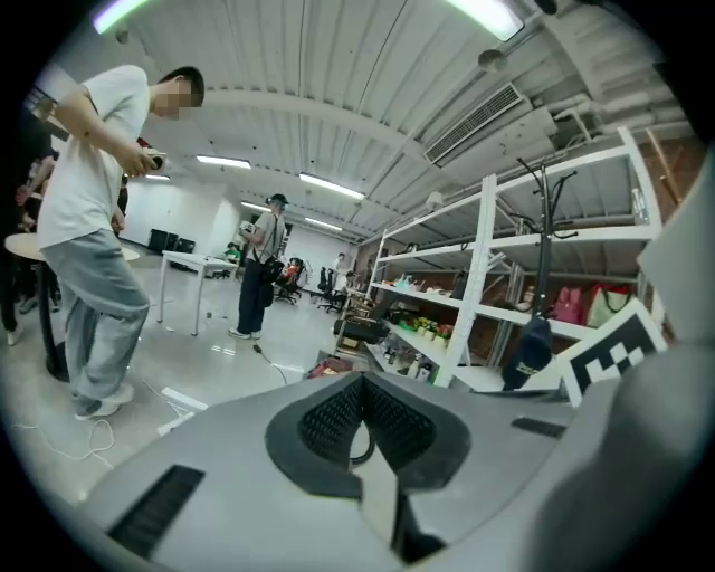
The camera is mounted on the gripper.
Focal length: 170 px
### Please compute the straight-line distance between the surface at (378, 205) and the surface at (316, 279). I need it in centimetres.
approx 327.8 cm

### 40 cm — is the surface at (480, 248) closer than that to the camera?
No

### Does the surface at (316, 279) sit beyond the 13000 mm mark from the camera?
No

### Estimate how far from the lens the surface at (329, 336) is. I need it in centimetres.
It's roughly 269.4 cm from the lens.

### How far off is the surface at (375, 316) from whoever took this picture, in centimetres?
The camera is 181.0 cm from the surface at (375, 316).

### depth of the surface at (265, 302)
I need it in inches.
The surface at (265, 302) sits about 69.3 in away.

